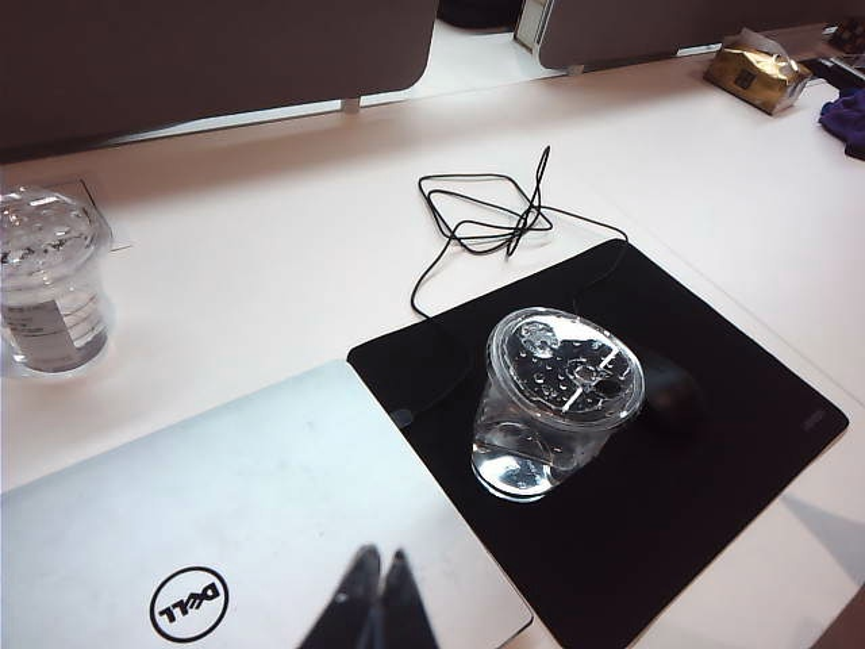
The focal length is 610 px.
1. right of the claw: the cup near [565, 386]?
Yes
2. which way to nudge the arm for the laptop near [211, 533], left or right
left
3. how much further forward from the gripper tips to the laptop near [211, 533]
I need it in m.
0.195
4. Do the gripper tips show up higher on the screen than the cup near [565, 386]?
No
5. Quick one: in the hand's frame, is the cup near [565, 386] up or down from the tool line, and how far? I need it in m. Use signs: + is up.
-0.126
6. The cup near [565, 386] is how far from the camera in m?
0.360
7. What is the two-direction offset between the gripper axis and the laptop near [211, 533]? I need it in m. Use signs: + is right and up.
(-0.131, -0.206)
